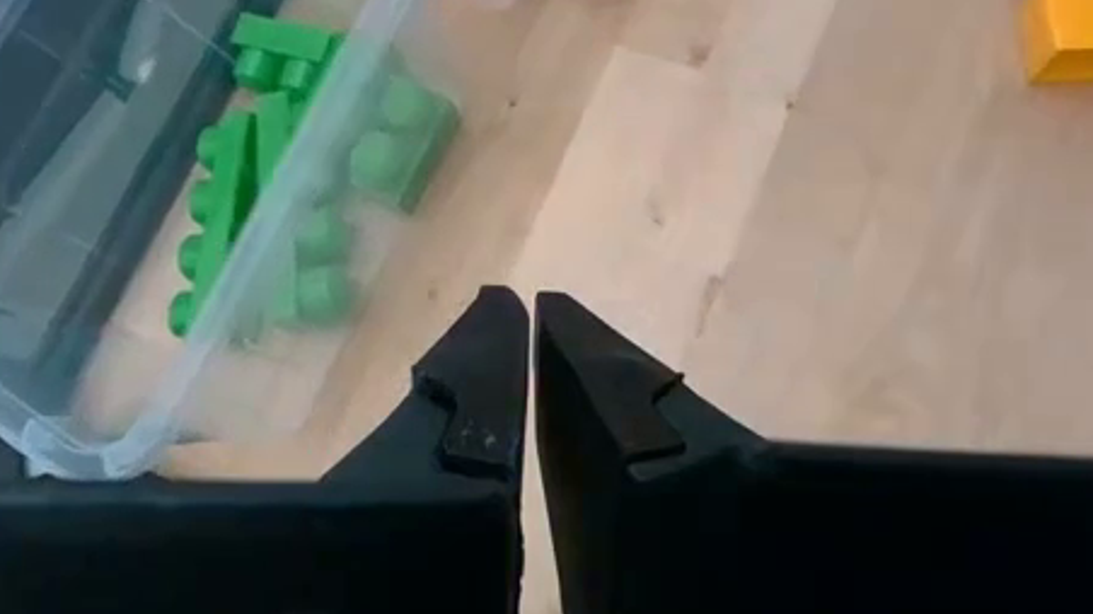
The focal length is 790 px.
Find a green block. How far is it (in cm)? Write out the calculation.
Location: (392, 160)
Endpoints: (374, 196), (429, 91)
Size in pixels = sqrt((429 - 374)^2 + (196 - 91)^2) = 119 px
Actual size ≈ 5.9 cm
Depth = focal length * actual size / size in pixels = 790 * 5.9 / 119 = 39.2 cm
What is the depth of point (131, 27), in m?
0.420
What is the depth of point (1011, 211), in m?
0.335
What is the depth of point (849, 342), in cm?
33.9
